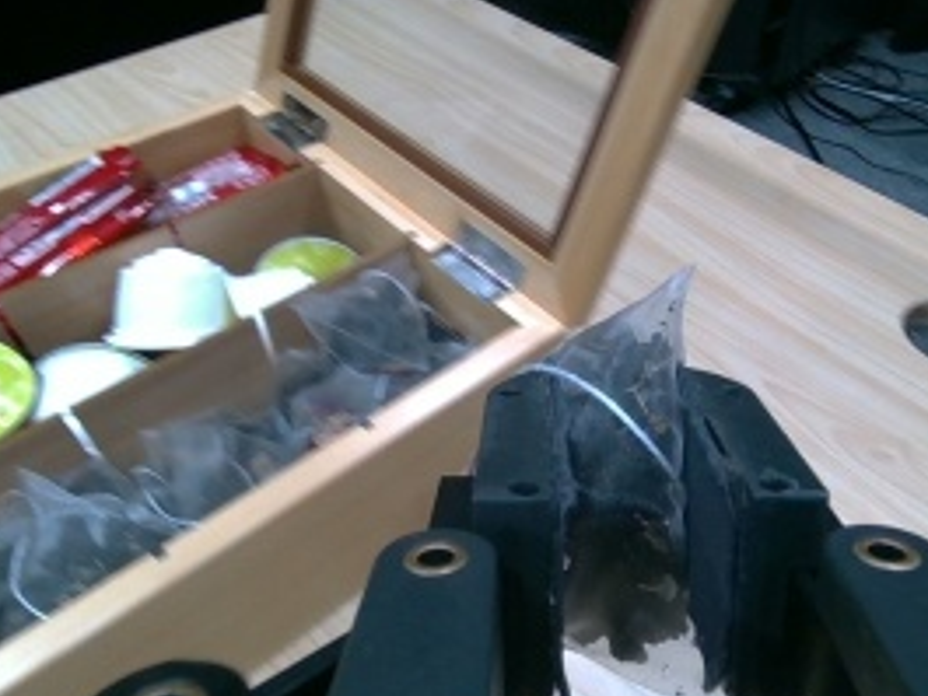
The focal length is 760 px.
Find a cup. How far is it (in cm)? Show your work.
Pixel: (169, 313)
Edge pixels: (117, 299), (225, 299)
Size in the image = 225 - 117 = 108 px
Actual size ~ 3.9 cm
Distance = focal length * actual size / size in the image = 760 * 3.9 / 108 = 27.4 cm
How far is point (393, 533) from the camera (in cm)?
27.8
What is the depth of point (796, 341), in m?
0.39
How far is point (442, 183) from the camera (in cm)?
31.0
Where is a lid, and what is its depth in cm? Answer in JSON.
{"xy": [506, 124], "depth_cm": 30.9}
